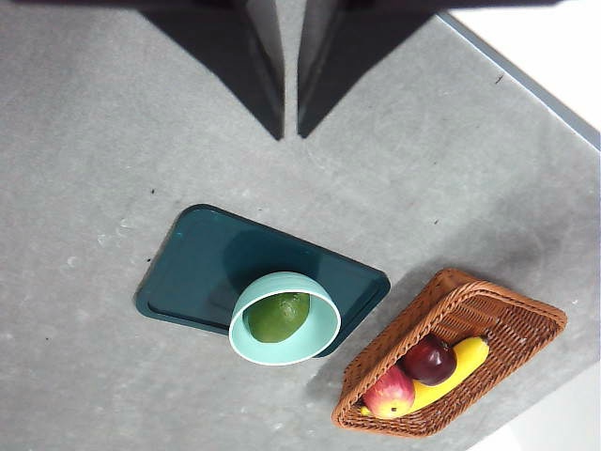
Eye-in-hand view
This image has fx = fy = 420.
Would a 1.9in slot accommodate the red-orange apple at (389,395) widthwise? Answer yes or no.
no

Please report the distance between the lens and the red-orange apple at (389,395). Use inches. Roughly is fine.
21

